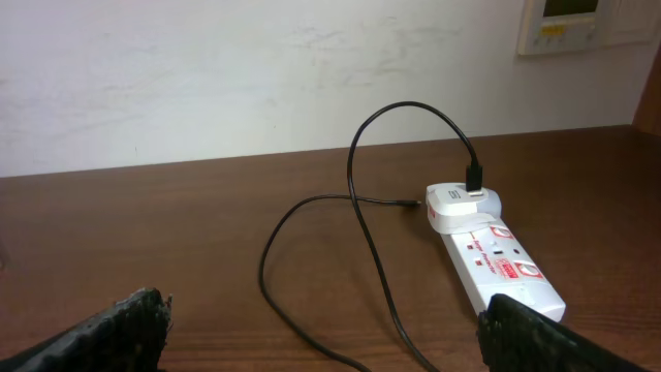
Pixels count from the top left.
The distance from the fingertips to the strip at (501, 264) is 10 inches.
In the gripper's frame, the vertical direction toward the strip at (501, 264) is down.
